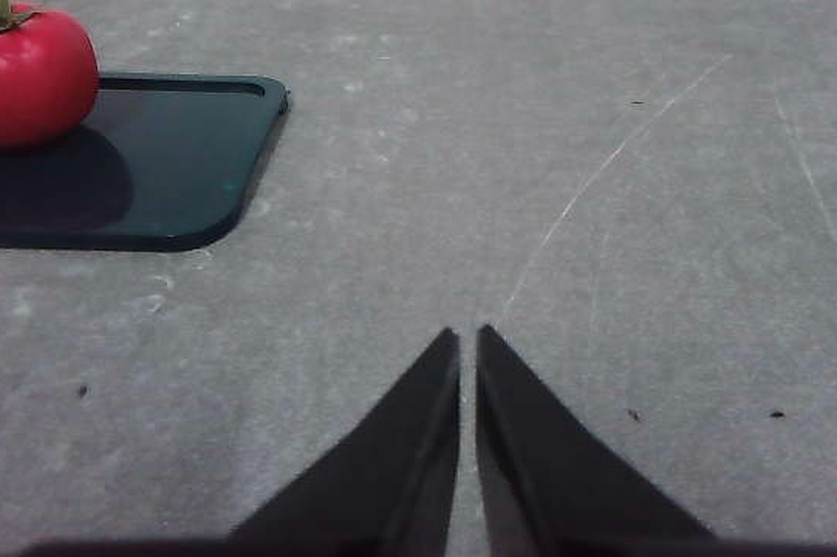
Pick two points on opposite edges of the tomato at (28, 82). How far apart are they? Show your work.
Actual size ≈ 7.3 cm
Edges: (28, 3), (28, 146)
Size in the image = 146 − 3 = 143 px
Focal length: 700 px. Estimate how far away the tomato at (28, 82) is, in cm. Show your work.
Distance = focal length × actual size / size in the image = 700 × 7.3 / 143 = 35.7 cm
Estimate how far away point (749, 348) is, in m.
0.280
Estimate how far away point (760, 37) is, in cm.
56.2
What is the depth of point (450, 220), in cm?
34.2
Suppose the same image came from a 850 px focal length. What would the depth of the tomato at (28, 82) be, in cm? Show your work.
Distance = focal length × actual size / size in the image = 850 × 7.3 / 143 = 43.4 cm
